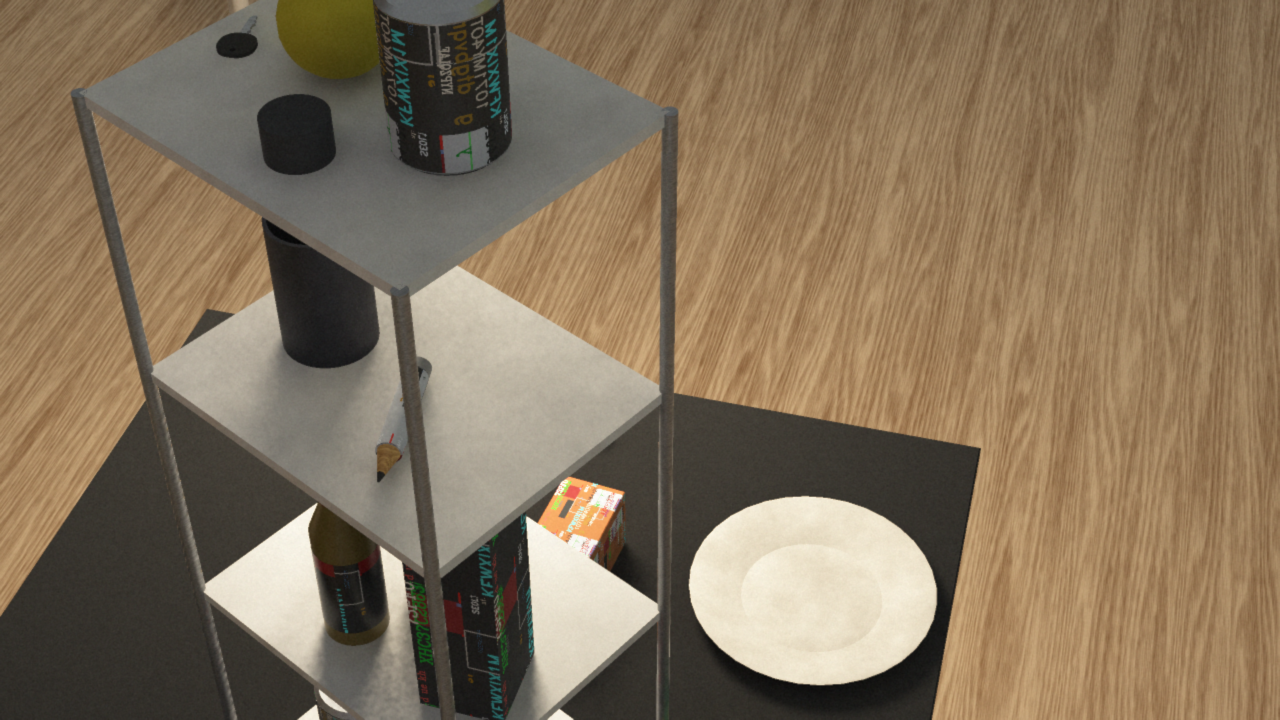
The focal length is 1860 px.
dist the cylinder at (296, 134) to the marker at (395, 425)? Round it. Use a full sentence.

Going straight from the cylinder at (296, 134) to the marker at (395, 425) covers 25 cm.

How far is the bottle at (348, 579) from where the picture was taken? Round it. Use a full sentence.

From the lens, the bottle at (348, 579) is about 138 cm away.

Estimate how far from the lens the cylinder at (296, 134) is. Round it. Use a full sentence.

The distance from the camera to the cylinder at (296, 134) is 108 cm.

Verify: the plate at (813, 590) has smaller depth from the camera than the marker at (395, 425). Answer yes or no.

No.

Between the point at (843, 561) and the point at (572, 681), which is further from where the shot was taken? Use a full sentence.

Of the point at (572, 681) and the point at (843, 561), the one sitting further away is the point at (843, 561).

